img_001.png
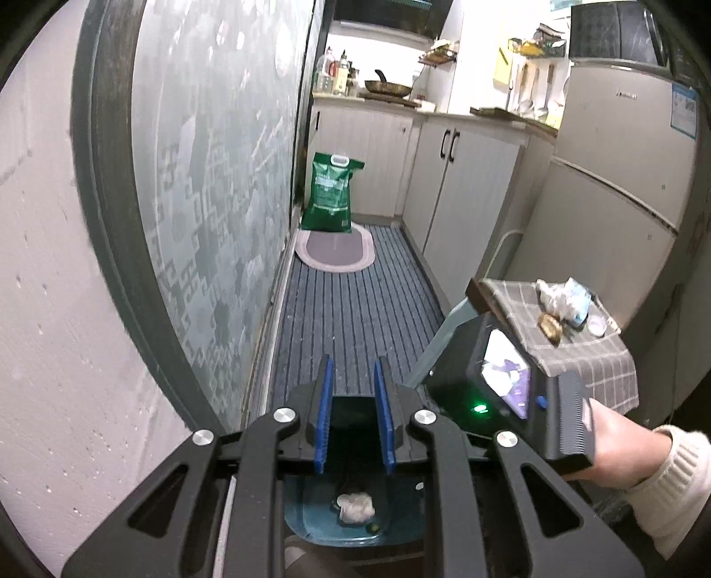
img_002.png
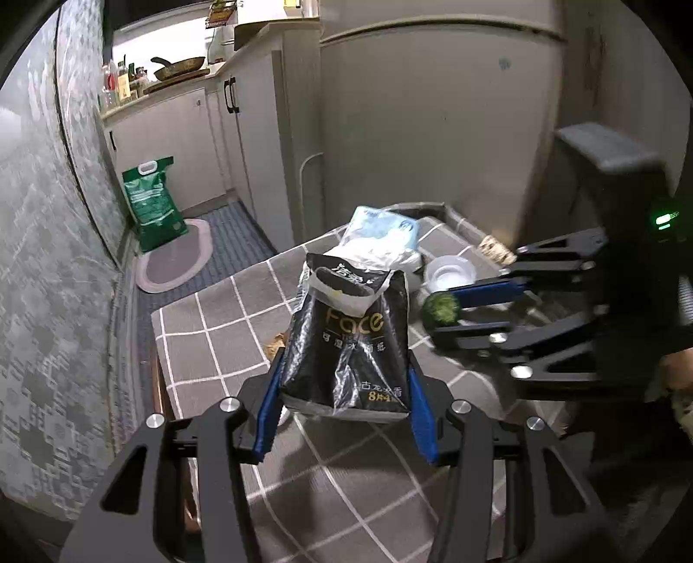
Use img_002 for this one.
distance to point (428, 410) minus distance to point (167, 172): -0.92 m
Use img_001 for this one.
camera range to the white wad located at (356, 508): 0.44 m
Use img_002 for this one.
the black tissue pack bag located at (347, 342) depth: 0.10 m
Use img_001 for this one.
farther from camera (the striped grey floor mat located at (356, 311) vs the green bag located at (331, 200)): the green bag
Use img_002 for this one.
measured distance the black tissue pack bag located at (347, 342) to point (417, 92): 0.29 m
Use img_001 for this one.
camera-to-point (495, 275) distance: 0.75 m
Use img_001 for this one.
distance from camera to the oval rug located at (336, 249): 1.30 m
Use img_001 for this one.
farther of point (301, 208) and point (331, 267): point (301, 208)
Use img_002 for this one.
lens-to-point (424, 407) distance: 0.08 m
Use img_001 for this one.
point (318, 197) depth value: 1.34 m
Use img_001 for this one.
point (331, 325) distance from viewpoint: 0.90 m
